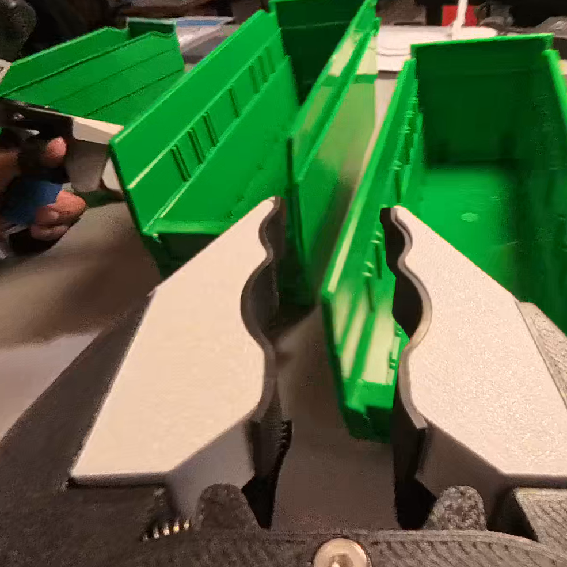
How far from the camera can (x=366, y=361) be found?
22.7cm

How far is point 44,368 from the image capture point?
333mm

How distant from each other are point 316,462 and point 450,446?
18.2cm

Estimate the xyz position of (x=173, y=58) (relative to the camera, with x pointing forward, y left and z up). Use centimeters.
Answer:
(56.5, 12.9, 27.5)

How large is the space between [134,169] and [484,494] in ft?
0.83

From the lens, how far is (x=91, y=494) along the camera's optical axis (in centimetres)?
6.7

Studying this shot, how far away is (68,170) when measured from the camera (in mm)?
382

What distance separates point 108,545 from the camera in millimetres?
61

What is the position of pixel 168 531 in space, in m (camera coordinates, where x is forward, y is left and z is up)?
(0.069, 0.015, -0.034)

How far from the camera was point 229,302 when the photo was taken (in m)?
0.10

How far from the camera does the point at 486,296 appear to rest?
0.09 metres

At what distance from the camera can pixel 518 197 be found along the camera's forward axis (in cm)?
33.5

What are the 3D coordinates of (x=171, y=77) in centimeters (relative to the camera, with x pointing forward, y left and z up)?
(57.5, 13.3, 25.5)

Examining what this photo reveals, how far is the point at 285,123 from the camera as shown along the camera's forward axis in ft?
1.48

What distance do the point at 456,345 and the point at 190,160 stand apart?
10.61 inches
